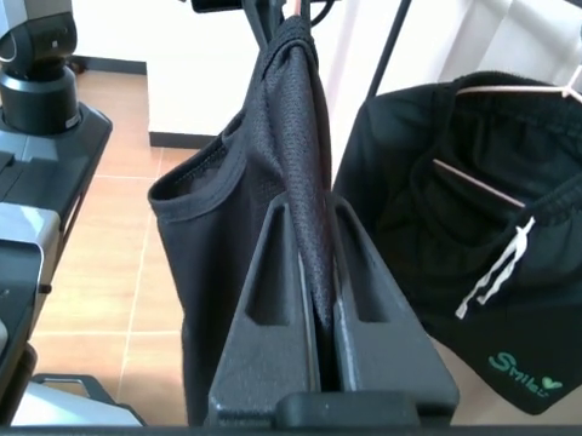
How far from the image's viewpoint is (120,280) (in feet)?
4.317

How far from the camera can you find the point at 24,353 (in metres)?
0.393

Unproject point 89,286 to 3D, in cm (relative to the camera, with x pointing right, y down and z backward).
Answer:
(-67.7, 23.0, -127.9)

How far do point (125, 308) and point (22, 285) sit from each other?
0.949m

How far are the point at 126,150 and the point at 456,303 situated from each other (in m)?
1.670

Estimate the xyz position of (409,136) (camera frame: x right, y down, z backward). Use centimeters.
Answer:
(14.4, -10.0, -48.2)

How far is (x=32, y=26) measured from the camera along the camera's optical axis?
376 mm

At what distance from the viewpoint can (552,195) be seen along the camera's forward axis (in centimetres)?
40.3

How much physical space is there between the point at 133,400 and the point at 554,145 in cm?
112.8

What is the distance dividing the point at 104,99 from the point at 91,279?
117.3 cm

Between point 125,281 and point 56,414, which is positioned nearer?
point 56,414

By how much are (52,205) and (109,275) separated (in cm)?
98.9

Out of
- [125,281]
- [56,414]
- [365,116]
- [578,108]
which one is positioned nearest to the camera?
[578,108]

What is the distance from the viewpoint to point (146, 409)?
1055 millimetres

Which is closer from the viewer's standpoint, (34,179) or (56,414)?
(34,179)

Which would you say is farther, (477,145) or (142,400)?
(142,400)

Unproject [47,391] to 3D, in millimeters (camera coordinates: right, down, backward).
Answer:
(-553, 396, -859)

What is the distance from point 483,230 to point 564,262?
0.292ft

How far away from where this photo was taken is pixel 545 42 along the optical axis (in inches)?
23.97

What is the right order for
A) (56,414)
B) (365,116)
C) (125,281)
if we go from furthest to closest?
(125,281) → (56,414) → (365,116)

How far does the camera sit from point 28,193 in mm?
422

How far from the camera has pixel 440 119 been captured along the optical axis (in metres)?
0.454

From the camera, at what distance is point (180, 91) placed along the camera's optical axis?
173.7 cm
